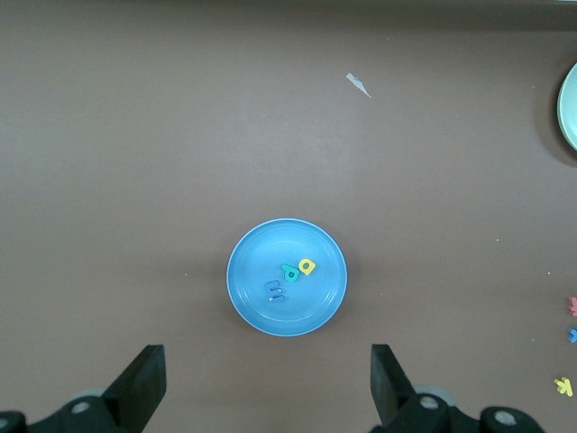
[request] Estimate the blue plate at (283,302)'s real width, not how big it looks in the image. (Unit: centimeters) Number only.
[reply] 19.5
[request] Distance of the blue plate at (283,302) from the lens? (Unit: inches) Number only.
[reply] 23.2
